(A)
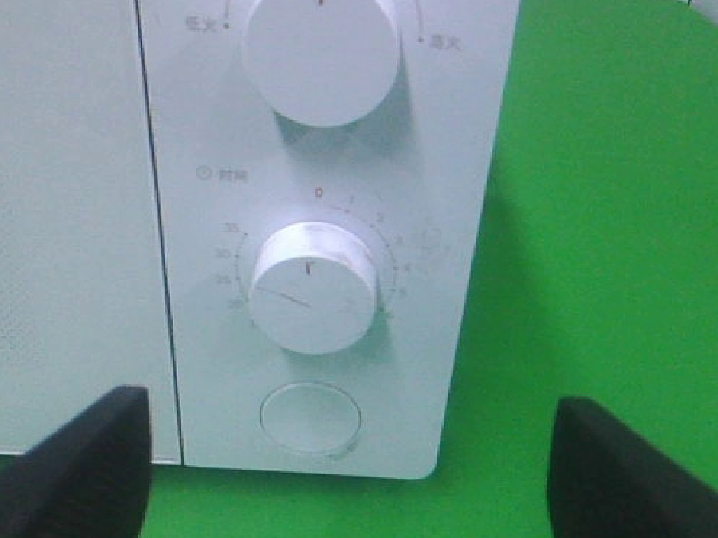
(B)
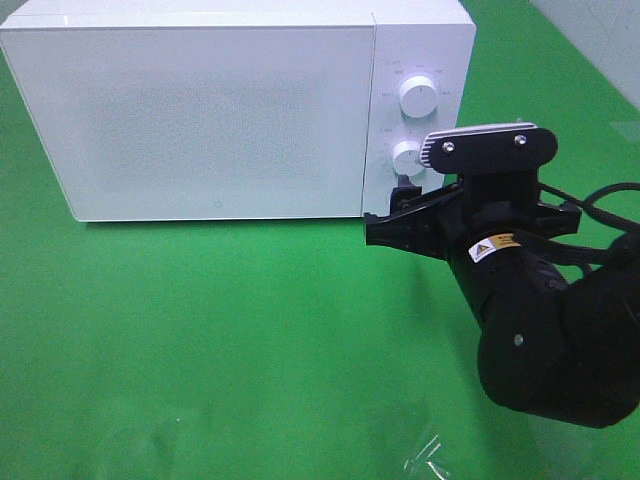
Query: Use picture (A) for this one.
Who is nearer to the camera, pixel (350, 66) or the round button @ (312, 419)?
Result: pixel (350, 66)
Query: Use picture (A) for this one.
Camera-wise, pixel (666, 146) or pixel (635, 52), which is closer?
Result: pixel (666, 146)
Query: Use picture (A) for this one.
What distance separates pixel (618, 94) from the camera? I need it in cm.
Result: about 65.2 centimetres
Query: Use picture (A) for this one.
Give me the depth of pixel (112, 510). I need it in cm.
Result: about 10.0 centimetres
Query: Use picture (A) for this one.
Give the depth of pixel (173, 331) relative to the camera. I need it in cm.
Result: about 23.2 centimetres
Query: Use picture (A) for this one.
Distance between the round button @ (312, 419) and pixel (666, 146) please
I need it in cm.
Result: about 43.2 centimetres
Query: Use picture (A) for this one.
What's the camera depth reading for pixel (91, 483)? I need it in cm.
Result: about 9.3 centimetres
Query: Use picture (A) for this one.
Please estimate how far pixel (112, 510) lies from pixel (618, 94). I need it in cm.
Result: about 64.1 centimetres
